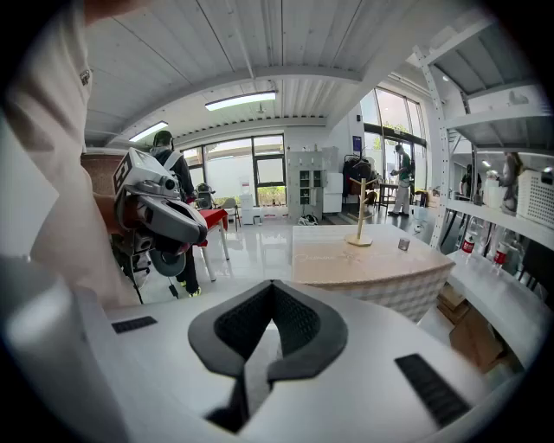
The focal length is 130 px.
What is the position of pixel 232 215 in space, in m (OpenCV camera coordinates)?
(-1.195, -0.119, 3.508)

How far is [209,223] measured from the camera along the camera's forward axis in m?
1.365

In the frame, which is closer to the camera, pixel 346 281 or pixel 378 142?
pixel 346 281

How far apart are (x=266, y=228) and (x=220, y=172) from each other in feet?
7.758

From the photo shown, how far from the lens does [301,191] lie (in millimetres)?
3233

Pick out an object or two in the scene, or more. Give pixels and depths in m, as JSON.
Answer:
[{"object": "ceiling strip light", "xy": [241, 101], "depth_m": 1.684}]

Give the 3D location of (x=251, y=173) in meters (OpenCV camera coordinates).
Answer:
(-0.733, -1.387, 3.799)

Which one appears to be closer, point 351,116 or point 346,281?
point 346,281

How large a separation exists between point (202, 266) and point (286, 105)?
363.7cm

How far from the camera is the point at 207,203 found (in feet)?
9.690

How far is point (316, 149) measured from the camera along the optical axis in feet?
9.743

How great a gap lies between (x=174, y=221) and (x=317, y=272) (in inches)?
17.91

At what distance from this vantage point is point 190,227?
0.144 metres

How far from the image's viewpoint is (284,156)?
3.605m

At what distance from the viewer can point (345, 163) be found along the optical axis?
3.169 metres

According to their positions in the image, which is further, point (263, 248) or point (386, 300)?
point (263, 248)

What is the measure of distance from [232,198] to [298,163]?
6.178 ft

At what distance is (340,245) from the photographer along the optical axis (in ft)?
2.044
